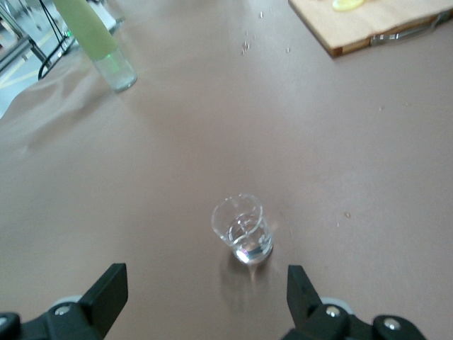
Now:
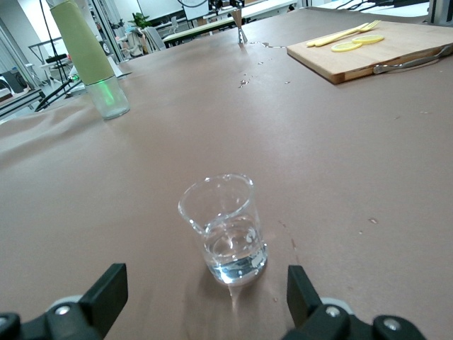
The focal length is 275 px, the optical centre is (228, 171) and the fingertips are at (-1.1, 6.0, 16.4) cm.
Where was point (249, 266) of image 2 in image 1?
[261, 254]
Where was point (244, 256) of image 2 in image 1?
[257, 247]
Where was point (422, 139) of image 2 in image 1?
[398, 136]
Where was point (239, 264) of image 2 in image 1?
[254, 252]
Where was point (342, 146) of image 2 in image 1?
[333, 139]
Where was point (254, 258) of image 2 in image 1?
[264, 249]
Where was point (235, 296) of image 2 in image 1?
[252, 271]
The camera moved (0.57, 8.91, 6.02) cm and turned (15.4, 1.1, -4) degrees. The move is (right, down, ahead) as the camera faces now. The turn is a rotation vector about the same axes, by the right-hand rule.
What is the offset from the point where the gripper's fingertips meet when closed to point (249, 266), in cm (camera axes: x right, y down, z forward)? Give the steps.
In image 1: (261, 254)
Lens distortion: small
Without the rotation = (261, 254) rotated by (-15.4, -1.1, 4) degrees = (250, 346)
Disparity in y = 346 - 266 = 80 px
Pixels from centre = 346 - 171 = 175 px
Depth = (focal length * move down - pixels from centre * move ahead) / disparity = (275 * 8.91 - 175 * 6.02) / 80 = (2450.25 - 1053.5) / 80 = 1396.75 / 80 = 17.5 cm
Right of the camera = (x - centre x) * depth / focal length = (249 - 228) * 17.5 / 275 = 1.3 cm
Down from the camera = (y - centre y) * depth / focal length = (266 - 171) * 17.5 / 275 = 6.0 cm
From the fingertips = (right, down, depth) - fingertips = (1.3, 6.0, 17.5) - (-1.1, 6.0, 16.4) = (2.4, 0.0, 1.1) cm
Would closing now pinch that exact spot? maybe
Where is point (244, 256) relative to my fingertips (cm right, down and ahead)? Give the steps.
In image 1: (257, 247)
Lens distortion: small
Without the rotation = (257, 247) rotated by (-15.4, -1.1, 4) degrees = (246, 337)
Disparity in y = 337 - 256 = 81 px
Pixels from centre = 337 - 171 = 166 px
Depth = (focal length * move down - pixels from centre * move ahead) / disparity = (275 * 8.91 - 166 * 6.02) / 81 = (2450.25 - 999.32) / 81 = 1450.93 / 81 = 17.9 cm
Right of the camera = (x - centre x) * depth / focal length = (244 - 228) * 17.9 / 275 = 1.0 cm
Down from the camera = (y - centre y) * depth / focal length = (256 - 171) * 17.9 / 275 = 5.5 cm
From the fingertips = (right, down, depth) - fingertips = (1.0, 5.5, 17.9) - (-1.1, 6.0, 16.4) = (2.1, -0.5, 1.5) cm
Would closing now pinch that exact spot? no
